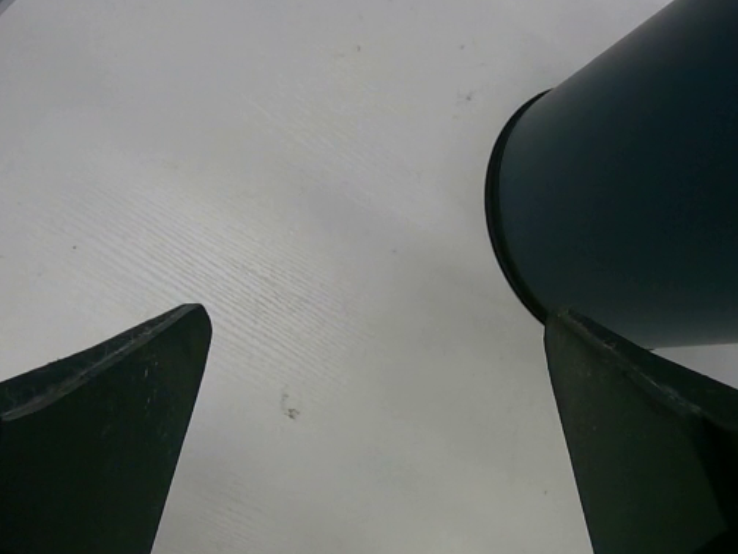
Input: How far away from the fingertips is the bin located at (683, 172), in centimetres? Roughly is fine.
Output: ~20 centimetres
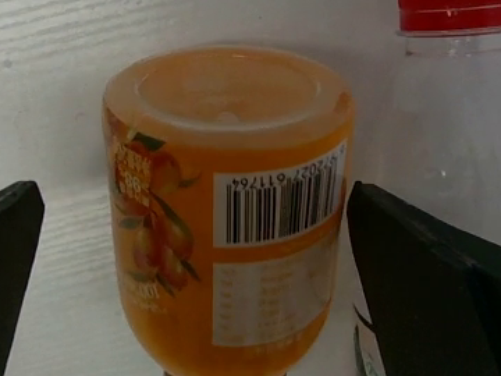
Input: How far away from the fingertips is the orange bottle located at (231, 217), in centimetres? Roughly is fine.
Output: ~3 centimetres
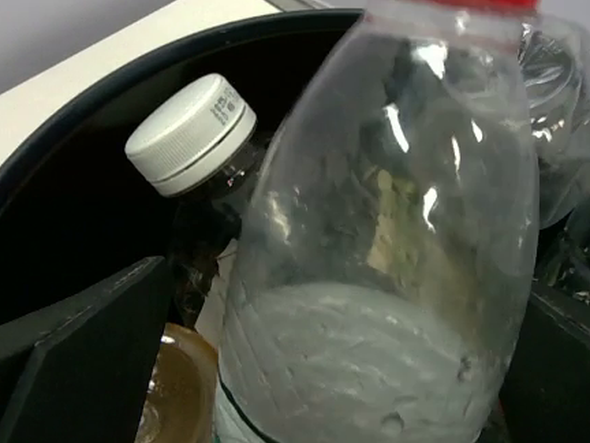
Input: How far away from the fingertips is the white-capped bottle located at (190, 136), in centimetres? Roughly is fine.
Output: ~5 centimetres
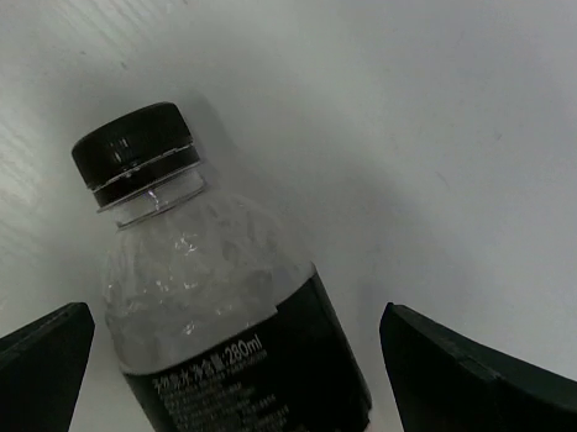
Input: How far away from the fingertips is the black-labelled bottle located at (240, 384), in centimetres? Roughly is fine.
Output: ~4 centimetres
